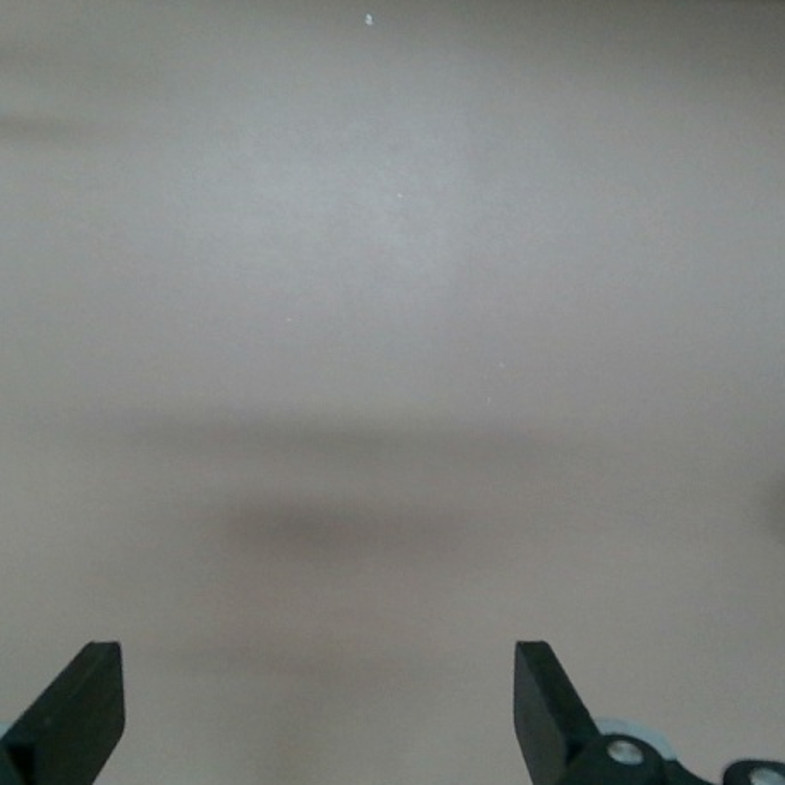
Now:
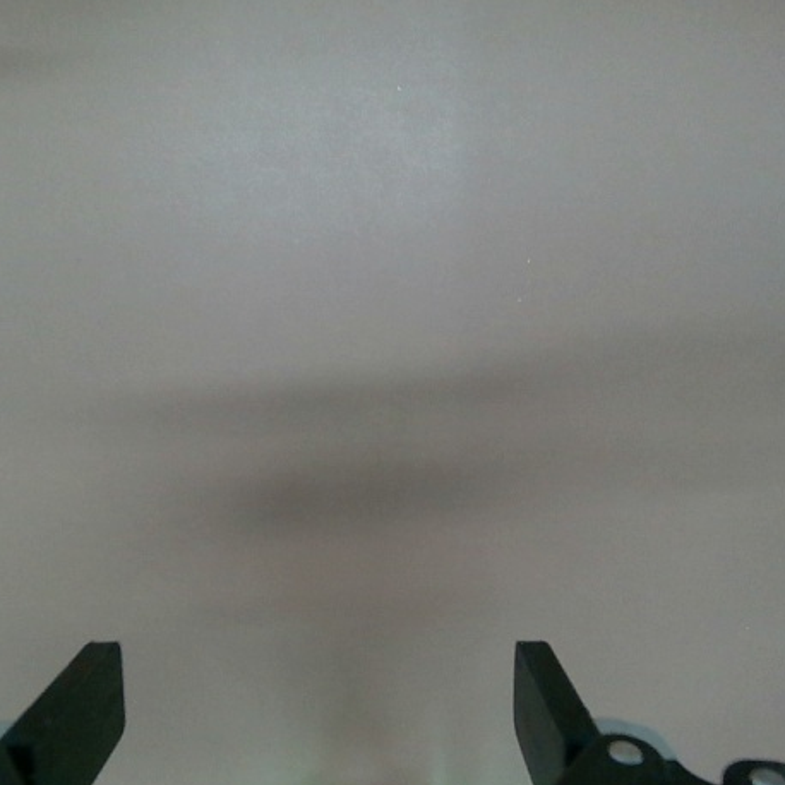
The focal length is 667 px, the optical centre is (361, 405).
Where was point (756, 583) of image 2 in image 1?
[691, 698]
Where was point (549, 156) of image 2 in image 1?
[530, 273]
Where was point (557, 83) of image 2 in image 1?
[545, 209]
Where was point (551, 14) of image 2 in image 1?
[544, 148]
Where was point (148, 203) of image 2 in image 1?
[155, 268]
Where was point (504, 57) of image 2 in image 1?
[498, 180]
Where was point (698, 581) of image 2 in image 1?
[635, 689]
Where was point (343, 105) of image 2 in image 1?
[347, 204]
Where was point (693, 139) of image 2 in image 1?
[664, 274]
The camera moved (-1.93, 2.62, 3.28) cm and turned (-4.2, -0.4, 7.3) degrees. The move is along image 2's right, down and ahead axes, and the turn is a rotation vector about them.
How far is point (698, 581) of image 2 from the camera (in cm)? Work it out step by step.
Same point in image 1: (635, 689)
Lens distortion: small
Corrected for the turn = (635, 689) rotated by (4.2, 0.4, -7.3) degrees = (663, 598)
Shift in x = 663 - 698 = -35 px
Pixels from centre = 663 - 361 = 302 px
Depth = (focal length * move right - pixels from centre * move ahead) / shift = (667 * (-1.93) - 302 * 3.28) / (-35) = (-1287.31 - 990.56) / (-35) = -2277.87 / (-35) = 65.1 cm
